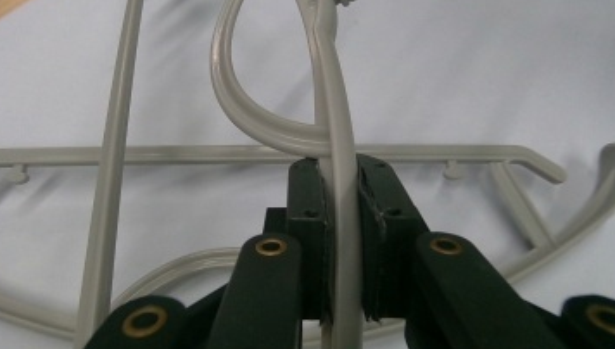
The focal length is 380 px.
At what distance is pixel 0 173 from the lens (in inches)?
8.24

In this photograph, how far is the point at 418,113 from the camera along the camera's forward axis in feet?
0.768

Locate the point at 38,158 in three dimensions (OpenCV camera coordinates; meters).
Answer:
(-0.143, -0.009, 0.194)

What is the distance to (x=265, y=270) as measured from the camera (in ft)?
0.214

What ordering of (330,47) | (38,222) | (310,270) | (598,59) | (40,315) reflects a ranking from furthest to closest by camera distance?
1. (598,59)
2. (38,222)
3. (40,315)
4. (330,47)
5. (310,270)

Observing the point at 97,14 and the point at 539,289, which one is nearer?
the point at 539,289

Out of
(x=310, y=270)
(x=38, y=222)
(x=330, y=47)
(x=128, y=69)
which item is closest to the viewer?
(x=310, y=270)

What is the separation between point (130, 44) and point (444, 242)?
0.246 metres

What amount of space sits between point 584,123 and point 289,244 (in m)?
0.241

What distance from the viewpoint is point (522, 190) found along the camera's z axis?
0.197 meters

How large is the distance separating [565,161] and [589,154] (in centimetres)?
1.6

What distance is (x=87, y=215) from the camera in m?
0.198

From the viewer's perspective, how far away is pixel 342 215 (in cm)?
8.9

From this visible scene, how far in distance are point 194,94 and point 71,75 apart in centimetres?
8.6

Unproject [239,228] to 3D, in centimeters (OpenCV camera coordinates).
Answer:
(-3.6, 2.9, 19.7)

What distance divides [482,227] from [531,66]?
0.420ft

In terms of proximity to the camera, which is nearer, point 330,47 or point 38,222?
point 330,47

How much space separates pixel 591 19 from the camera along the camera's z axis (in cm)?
27.5

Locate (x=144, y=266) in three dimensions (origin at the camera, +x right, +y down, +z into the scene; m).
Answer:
(-0.082, 0.046, 0.187)

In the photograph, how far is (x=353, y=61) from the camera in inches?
9.96

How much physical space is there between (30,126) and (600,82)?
365mm

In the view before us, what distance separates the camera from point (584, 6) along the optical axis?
0.924ft
